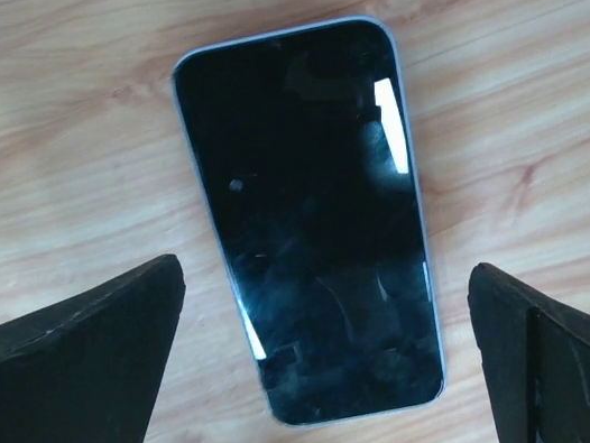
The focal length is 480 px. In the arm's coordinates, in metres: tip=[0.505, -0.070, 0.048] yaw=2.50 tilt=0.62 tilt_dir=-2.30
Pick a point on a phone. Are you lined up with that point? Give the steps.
Phone: at (310, 224)
Where the gripper would land if lowered straight down: (323, 245)
Error right in the image ≈ -0.005 m
Error up in the image ≈ 0.008 m
Image right, in the arm's axes = (cos(yaw), sin(yaw)) = (cos(2.50), sin(2.50)) = (-0.801, 0.598)
Image up, in the arm's axes = (-sin(yaw), cos(yaw)) = (-0.598, -0.801)
Move = error right · image right + error up · image up = -0.005 · (-0.801, 0.598) + 0.008 · (-0.598, -0.801) = (-0.001, -0.009) m
New position = tip + move = (0.505, -0.070) + (-0.001, -0.009) = (0.504, -0.079) m
Distance to move = √((-0.001)² + (-0.009)²) = 0.009 m
Lined up (within 0.02 m)? 0.009 < 0.02, so yes
